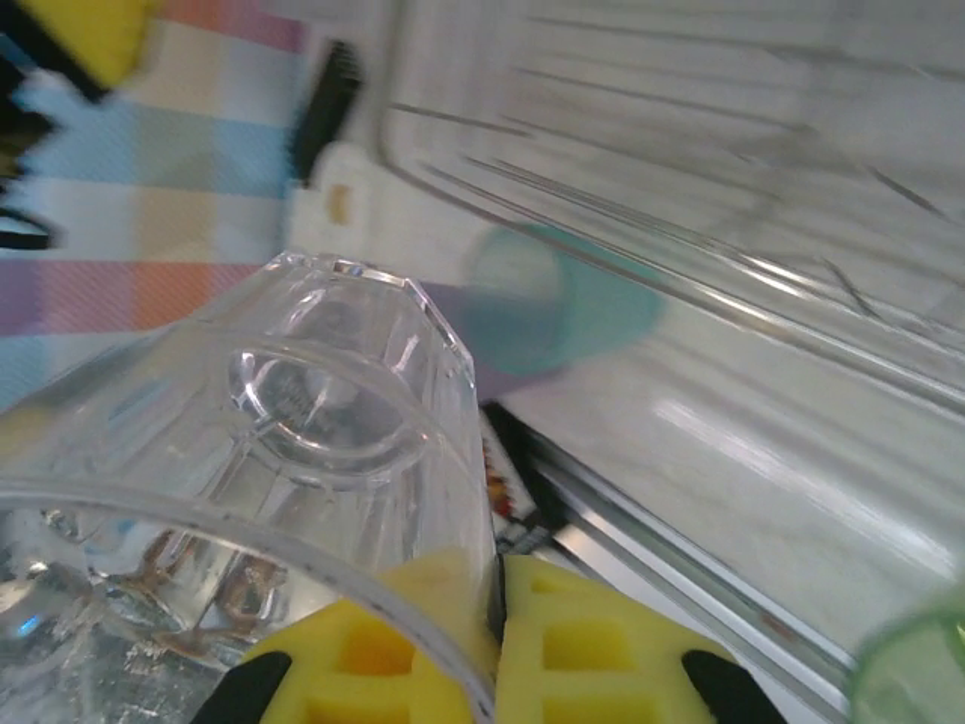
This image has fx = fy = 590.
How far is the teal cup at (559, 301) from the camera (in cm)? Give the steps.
Physical size ~ 6.0 cm
Endpoints: (529, 373), (578, 259)
Size in pixels = sqrt((578 - 529)**2 + (373 - 259)**2) = 124 px
Distance from the camera = focal length * physical size / size in pixels = 590 * 6.0 / 124 = 28.5 cm
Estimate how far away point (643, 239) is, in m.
0.35
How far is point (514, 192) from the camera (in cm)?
42.8
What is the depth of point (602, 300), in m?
0.29
